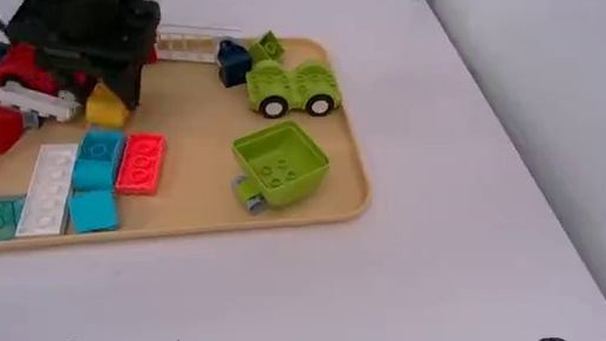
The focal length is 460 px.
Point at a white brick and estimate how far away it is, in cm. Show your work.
Location: (48, 190)
Edges: (29, 187), (69, 193)
Apparent size = sqrt((69 - 29)^2 + (193 - 187)^2) = 40 px
Real size ≈ 3.5 cm
Distance from the camera = focal length * real size / apparent size = 460 * 3.5 / 40 = 40.2 cm
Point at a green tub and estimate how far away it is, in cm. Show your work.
Location: (281, 163)
Edges: (232, 183), (320, 150)
Apparent size = sqrt((320 - 232)^2 + (183 - 150)^2) = 94 px
Real size ≈ 8.0 cm
Distance from the camera = focal length * real size / apparent size = 460 * 8.0 / 94 = 39.1 cm
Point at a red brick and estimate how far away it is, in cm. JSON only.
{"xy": [141, 163], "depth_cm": 41.0}
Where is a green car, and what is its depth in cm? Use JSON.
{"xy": [293, 90], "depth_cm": 47.7}
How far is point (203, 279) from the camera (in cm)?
35.9
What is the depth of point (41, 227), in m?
0.359
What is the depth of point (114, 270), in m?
0.357
